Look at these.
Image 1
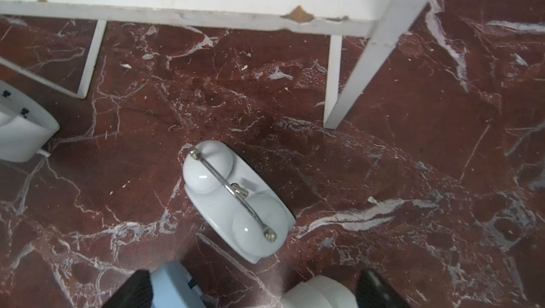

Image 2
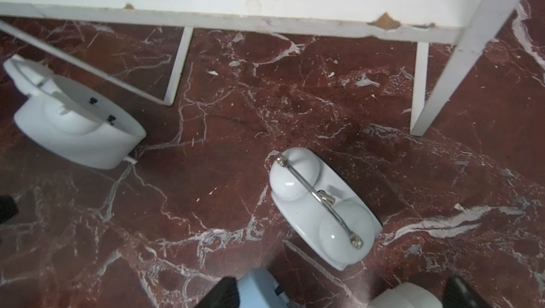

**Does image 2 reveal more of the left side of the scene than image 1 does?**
yes

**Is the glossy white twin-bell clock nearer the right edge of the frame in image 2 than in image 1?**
yes

